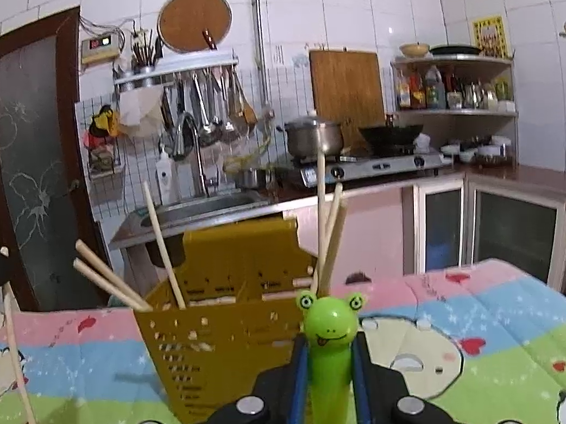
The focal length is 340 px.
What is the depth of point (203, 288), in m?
0.296
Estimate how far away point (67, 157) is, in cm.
118.5
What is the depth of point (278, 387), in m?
0.084
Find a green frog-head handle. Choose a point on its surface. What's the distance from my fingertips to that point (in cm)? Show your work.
Where the fingertips would meet: pixel (330, 346), depth ≈ 12.9 cm
Green frog-head handle: pixel (328, 318), depth ≈ 10.7 cm
Ahead = object depth − fingertip depth = 10.7 − 12.9 = -2.2 cm
Right of the fingertips ≈ -0.1 cm
Down from the fingertips ≈ -1.6 cm
Distance = √(ahead² + right² + down²) = √((-2.2)² + (-0.1)² + (-1.6)²) = 2.7 cm
